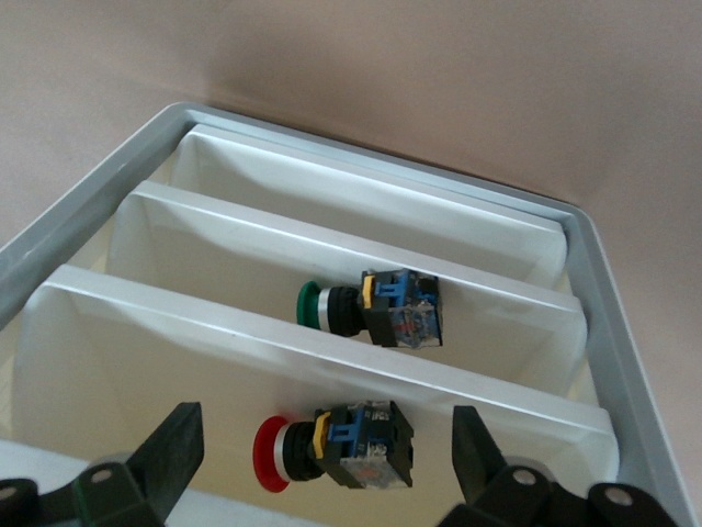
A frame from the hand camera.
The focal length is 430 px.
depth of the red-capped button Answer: 204 millimetres
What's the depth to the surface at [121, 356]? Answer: 208 millimetres
